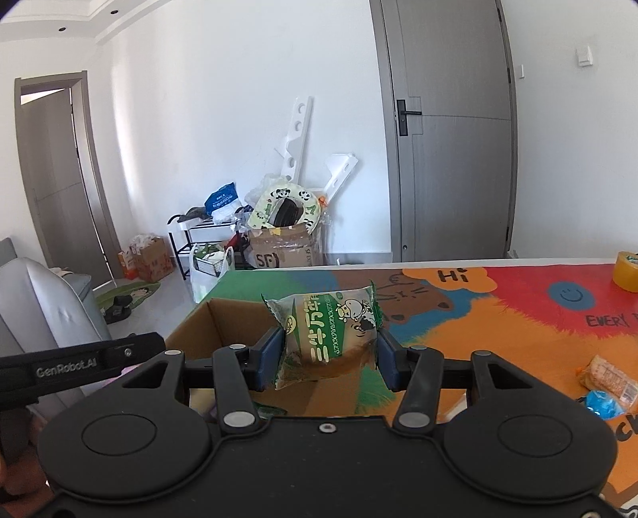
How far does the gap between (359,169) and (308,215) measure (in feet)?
1.486

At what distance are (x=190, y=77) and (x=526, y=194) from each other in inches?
92.55

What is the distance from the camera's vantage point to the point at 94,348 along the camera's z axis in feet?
0.361

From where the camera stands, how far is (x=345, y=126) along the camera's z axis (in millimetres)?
1674

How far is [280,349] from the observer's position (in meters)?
0.123

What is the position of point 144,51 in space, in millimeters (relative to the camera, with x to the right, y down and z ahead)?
(-1431, -1660, 1549)

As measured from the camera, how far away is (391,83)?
4.948 ft

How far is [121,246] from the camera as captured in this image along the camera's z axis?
2.272 metres

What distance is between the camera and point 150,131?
6.139 feet

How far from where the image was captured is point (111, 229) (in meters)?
2.132

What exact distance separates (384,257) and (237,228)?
3.212 ft

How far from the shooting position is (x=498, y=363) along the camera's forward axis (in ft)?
0.259

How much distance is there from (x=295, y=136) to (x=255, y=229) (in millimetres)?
610

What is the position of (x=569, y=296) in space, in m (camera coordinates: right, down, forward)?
(0.394, 0.053, 0.367)

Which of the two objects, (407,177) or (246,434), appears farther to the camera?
(407,177)

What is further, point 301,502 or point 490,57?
point 490,57

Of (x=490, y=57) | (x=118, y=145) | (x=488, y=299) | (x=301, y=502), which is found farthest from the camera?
(x=118, y=145)

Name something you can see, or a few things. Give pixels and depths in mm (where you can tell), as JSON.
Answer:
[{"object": "grey door", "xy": [451, 131], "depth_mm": 1571}, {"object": "open cardboard box", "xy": [223, 322], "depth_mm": 297}, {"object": "yellow tape roll", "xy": [626, 271]}, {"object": "orange snack packet", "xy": [606, 376]}, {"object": "blue wrapper", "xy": [604, 404]}, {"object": "green-and-white bread packet", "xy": [327, 332], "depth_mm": 134}]
